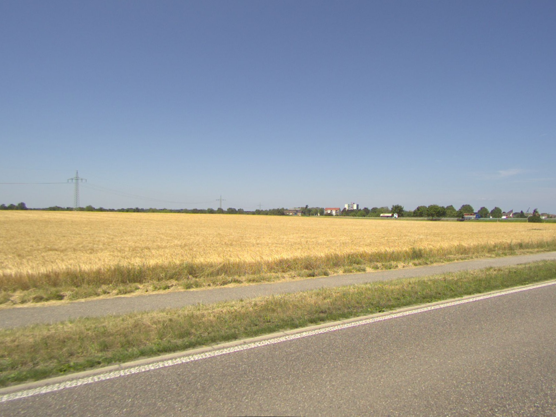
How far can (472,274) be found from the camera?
8.71 meters

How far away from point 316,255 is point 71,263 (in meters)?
8.83

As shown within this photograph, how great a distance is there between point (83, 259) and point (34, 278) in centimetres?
159

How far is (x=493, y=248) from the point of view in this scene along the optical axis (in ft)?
63.3

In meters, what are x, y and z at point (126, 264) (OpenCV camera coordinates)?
(-4.55, 1.63, 10.14)

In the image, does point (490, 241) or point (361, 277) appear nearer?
point (361, 277)

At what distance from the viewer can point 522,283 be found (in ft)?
25.2

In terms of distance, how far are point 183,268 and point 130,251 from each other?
2853 millimetres

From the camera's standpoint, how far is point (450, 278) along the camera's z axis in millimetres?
8045

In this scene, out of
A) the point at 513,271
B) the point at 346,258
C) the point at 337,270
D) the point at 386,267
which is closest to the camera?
the point at 513,271

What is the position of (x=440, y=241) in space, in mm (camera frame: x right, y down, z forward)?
(8774, 1727, 18735)

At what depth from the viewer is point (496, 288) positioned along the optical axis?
7165mm

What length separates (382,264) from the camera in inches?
550

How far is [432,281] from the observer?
305 inches

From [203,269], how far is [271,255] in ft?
9.10

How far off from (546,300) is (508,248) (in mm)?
16071

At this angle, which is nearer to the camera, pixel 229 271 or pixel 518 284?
pixel 518 284

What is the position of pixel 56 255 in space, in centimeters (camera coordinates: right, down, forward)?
(-708, 146, 1071)

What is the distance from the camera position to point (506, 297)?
251 inches

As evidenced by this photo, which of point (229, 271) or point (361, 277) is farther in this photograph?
point (229, 271)

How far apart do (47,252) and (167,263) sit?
429cm

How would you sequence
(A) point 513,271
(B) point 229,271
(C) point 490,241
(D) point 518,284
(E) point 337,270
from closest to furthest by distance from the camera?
(D) point 518,284
(A) point 513,271
(B) point 229,271
(E) point 337,270
(C) point 490,241

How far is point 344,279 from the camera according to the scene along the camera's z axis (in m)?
10.5
